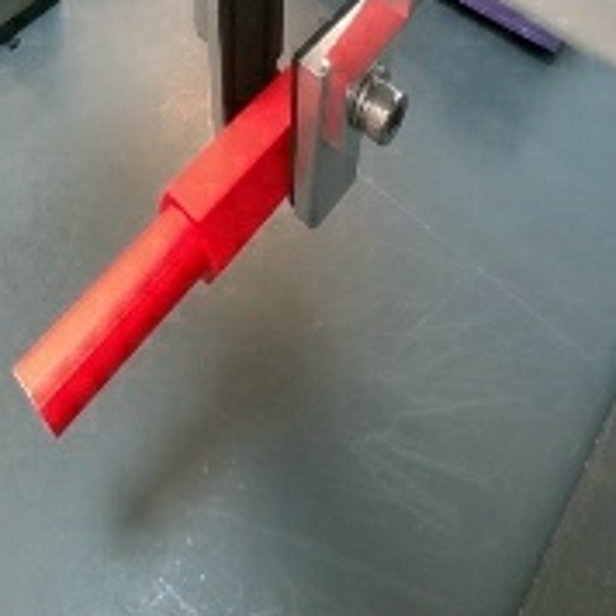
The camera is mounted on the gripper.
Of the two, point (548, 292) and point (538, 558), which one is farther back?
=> point (548, 292)
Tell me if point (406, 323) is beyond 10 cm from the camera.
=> yep
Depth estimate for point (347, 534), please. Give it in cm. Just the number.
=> 16
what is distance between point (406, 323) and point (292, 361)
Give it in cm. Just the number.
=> 4
